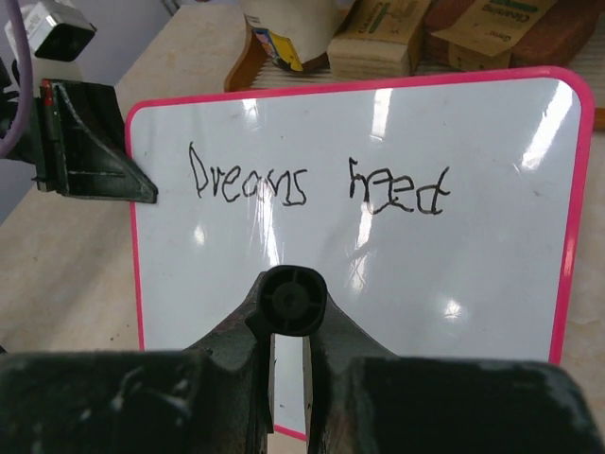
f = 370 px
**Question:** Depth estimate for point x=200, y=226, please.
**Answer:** 317 mm

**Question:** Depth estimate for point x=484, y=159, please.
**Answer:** 221 mm

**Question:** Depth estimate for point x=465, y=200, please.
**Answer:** 228 mm

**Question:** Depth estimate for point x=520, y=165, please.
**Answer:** 214 mm

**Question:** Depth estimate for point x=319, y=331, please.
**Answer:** 90 mm

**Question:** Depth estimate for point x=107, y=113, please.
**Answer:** 343 mm

